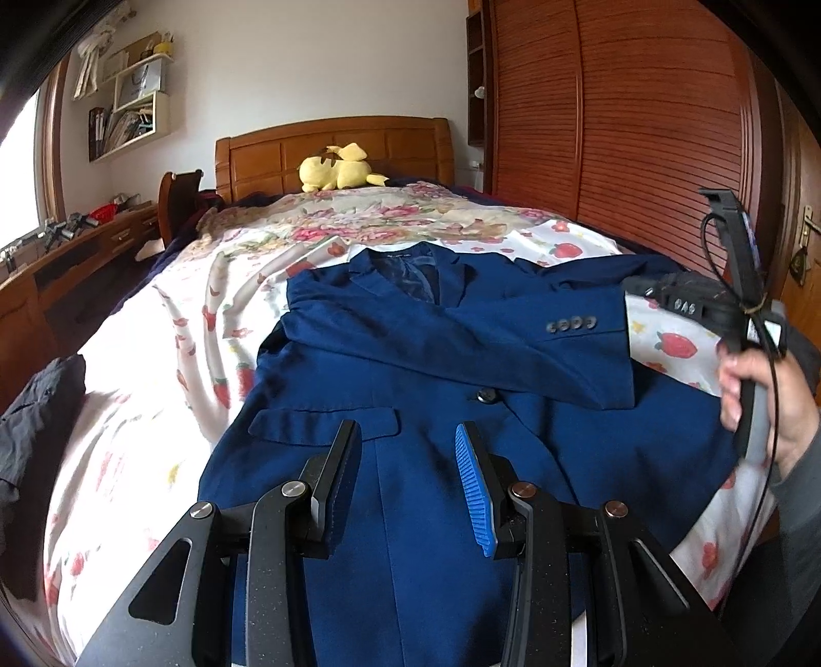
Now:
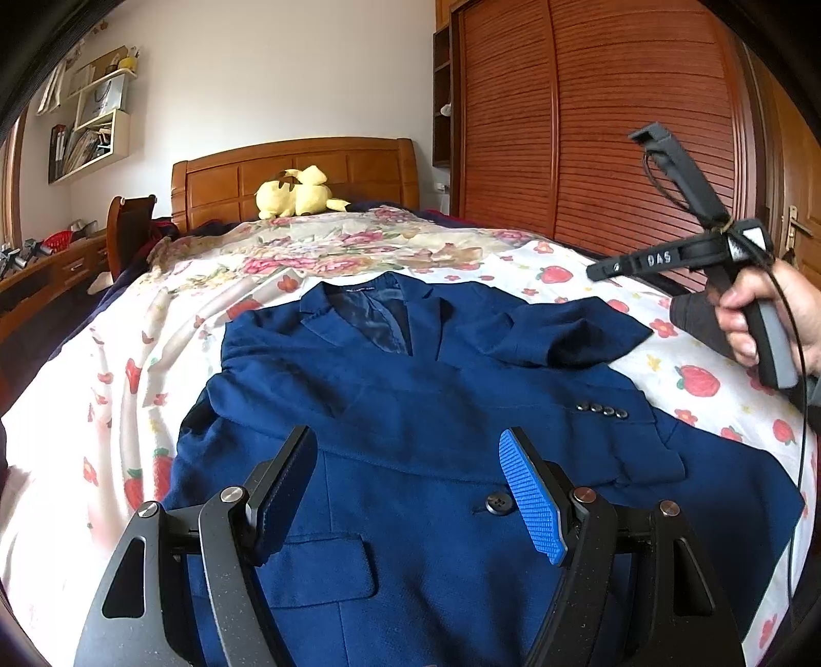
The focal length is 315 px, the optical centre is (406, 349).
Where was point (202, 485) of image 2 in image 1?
[281, 381]
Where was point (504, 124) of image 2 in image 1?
[533, 109]
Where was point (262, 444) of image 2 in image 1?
[325, 358]
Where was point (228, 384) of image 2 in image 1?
[299, 318]
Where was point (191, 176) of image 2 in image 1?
[234, 152]
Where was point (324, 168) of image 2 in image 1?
[363, 145]
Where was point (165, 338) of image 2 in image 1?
[233, 291]
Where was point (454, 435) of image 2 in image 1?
[461, 353]
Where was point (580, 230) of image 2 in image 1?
[600, 213]
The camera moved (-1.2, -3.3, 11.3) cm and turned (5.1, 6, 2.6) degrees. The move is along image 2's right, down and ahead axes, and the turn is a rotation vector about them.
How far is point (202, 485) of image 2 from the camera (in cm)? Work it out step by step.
Match in image 1: (281, 381)
Lens distortion: too large to triangulate
Depth ≈ 17.9 cm
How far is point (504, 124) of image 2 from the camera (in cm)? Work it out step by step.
Match in image 1: (533, 109)
Lens distortion: too large to triangulate
Depth ≈ 106.4 cm
